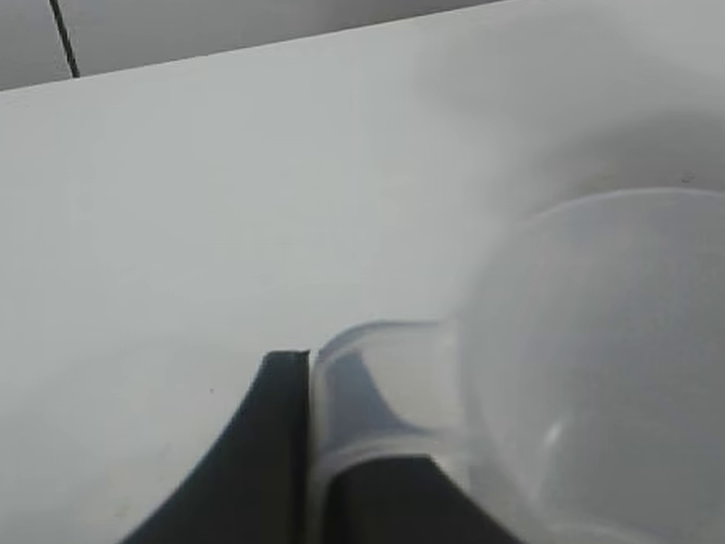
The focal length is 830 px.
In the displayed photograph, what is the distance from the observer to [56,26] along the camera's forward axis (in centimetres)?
42.9

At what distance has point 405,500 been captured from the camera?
0.270 ft

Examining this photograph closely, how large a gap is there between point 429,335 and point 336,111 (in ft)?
0.386

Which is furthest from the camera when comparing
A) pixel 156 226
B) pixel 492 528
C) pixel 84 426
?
pixel 156 226

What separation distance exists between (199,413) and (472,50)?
203 mm

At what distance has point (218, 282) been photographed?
26.0cm

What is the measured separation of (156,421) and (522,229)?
127mm

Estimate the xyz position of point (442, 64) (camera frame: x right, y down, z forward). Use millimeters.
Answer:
(33, -86, 342)

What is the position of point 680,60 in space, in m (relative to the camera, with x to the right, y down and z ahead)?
(0.126, -0.084, 0.331)

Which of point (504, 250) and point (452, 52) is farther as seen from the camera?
point (452, 52)

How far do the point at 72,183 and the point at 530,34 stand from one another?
20.0cm

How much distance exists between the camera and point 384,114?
1.046ft

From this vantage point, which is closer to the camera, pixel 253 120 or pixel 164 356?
pixel 164 356

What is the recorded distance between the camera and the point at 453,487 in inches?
3.39

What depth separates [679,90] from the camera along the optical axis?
0.318 metres

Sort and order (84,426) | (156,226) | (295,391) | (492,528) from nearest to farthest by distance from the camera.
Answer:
1. (492,528)
2. (295,391)
3. (84,426)
4. (156,226)

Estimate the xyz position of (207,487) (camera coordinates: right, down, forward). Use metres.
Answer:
(-0.016, 0.021, 0.084)

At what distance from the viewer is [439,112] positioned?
1.040ft

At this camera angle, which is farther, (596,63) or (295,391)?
(596,63)

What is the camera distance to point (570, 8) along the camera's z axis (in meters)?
0.369

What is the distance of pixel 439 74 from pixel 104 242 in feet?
0.495

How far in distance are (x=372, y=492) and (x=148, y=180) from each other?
239mm

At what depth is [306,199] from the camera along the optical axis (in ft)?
0.939
